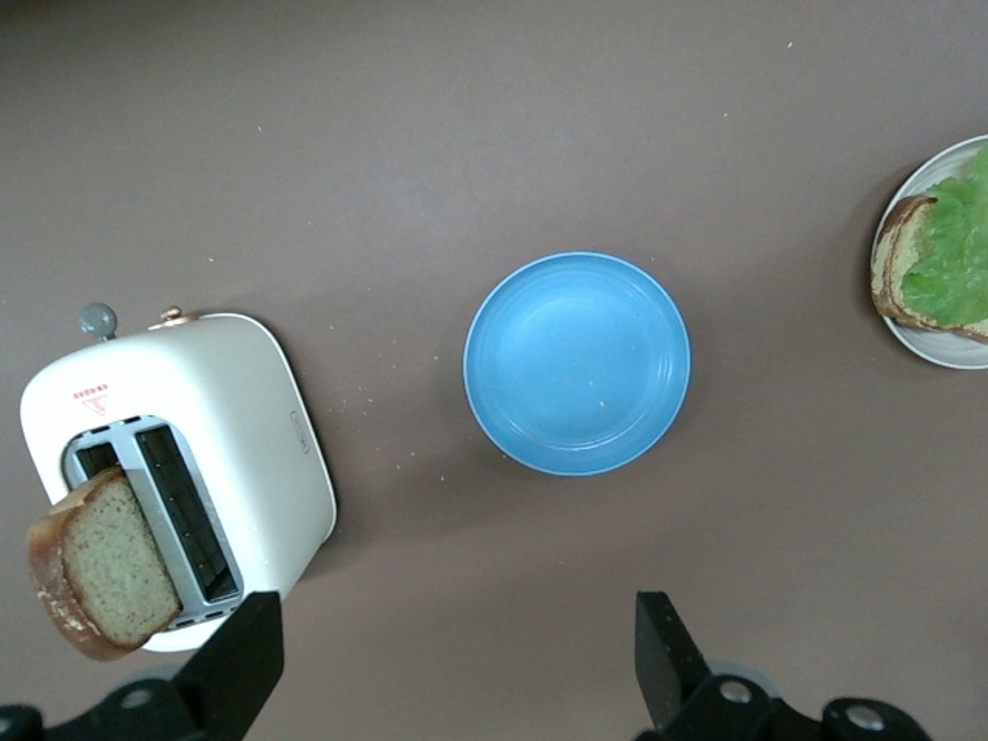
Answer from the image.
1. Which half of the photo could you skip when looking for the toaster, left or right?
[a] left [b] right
b
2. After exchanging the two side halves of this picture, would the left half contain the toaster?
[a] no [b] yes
a
